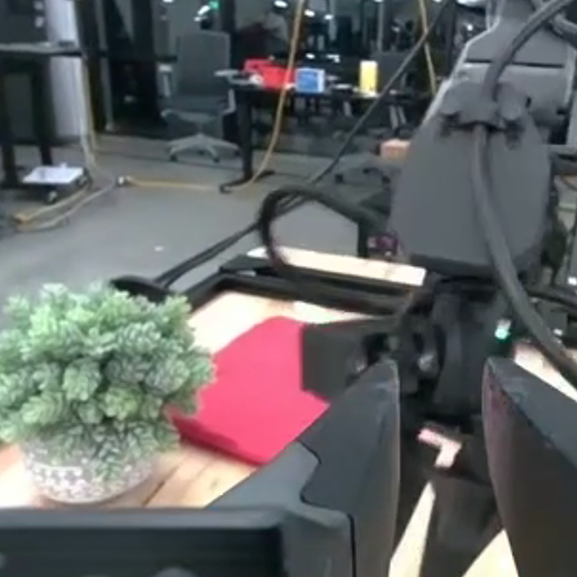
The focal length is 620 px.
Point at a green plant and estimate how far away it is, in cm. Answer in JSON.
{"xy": [94, 360], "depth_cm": 38.4}
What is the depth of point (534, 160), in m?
0.236
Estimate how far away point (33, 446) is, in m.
0.386
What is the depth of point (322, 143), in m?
4.770
